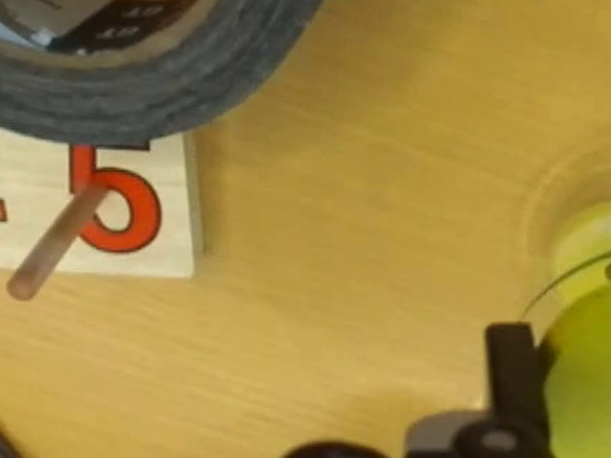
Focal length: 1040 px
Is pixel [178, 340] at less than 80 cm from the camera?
yes
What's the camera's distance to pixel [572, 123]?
27.7 cm
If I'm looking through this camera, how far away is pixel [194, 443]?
35.3 cm
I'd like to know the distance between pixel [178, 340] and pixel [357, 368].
5.7 cm
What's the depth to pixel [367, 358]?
32.5 cm
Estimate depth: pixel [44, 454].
36.7 cm
